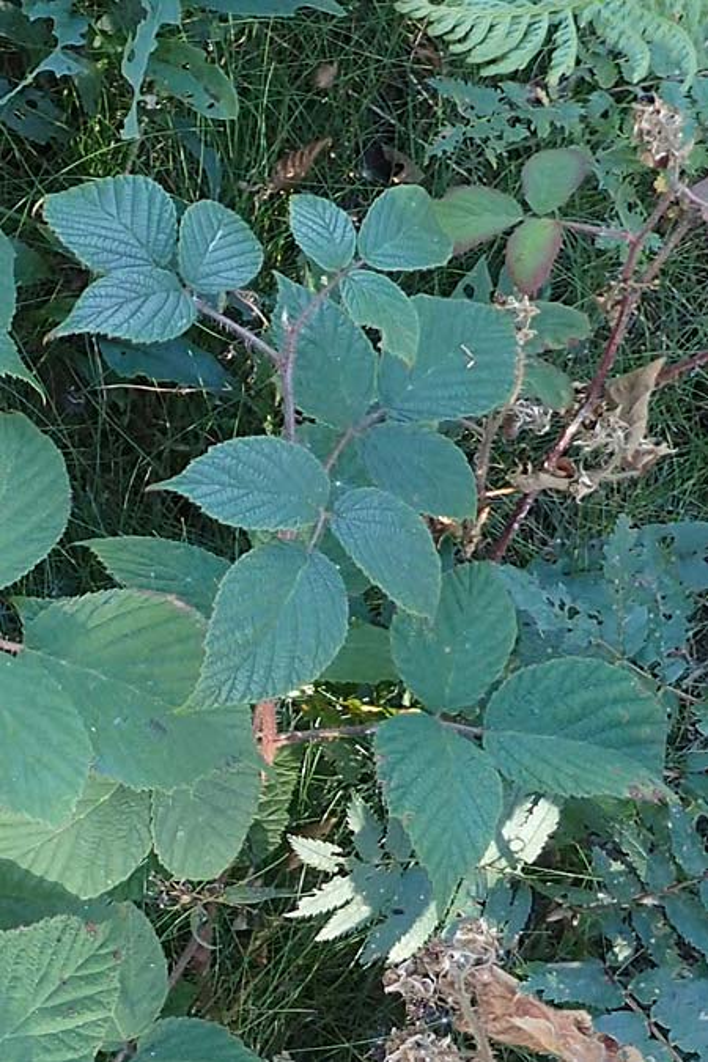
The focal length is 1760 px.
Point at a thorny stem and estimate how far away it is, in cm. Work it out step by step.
Pixel: (606, 354)
Edge pixels: (499, 559), (672, 191)
Size in the image = sqrt((672 - 499)**2 + (559 - 191)**2) = 407 px
Actual size ~ 16.2 cm
Depth = focal length * actual size / size in the image = 1760 * 16.2 / 407 = 70.1 cm
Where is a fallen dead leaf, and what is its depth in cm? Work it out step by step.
Pixel: (296, 165)
Edge pixels: (268, 191), (329, 137)
Size in the image = sqrt((329 - 268)**2 + (191 - 137)**2) = 81 px
Actual size ~ 4.0 cm
Depth = focal length * actual size / size in the image = 1760 * 4.0 / 81 = 86.9 cm
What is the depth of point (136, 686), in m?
0.582
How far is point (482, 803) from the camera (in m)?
0.595
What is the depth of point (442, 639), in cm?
62.7
